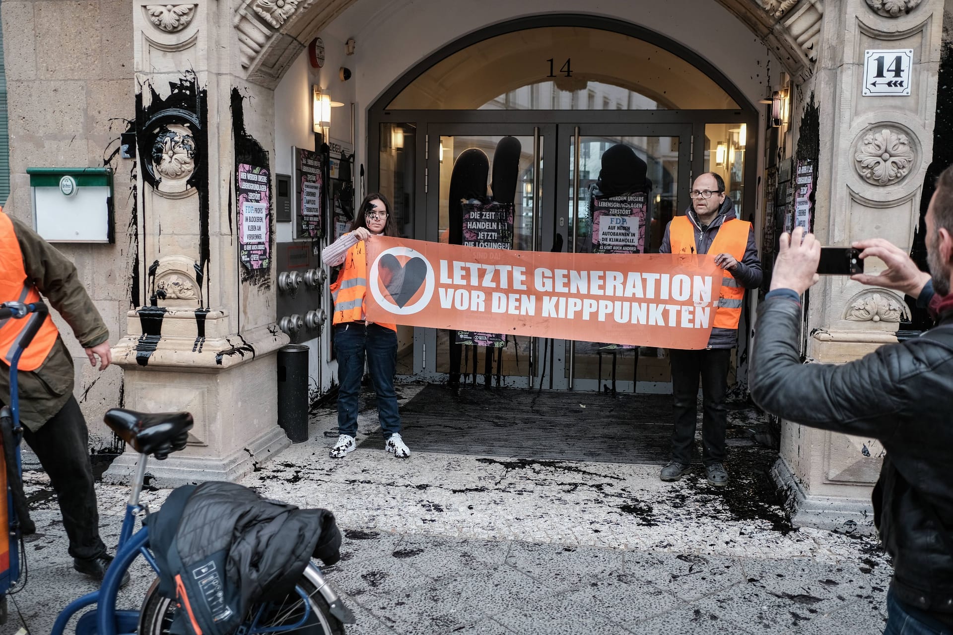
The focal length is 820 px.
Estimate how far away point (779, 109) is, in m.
6.58
